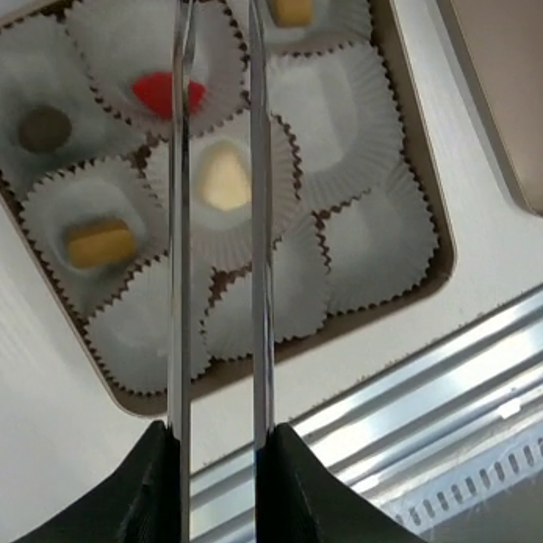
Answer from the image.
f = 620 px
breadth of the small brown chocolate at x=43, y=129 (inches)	0.9
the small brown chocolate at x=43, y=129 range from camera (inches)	11.2
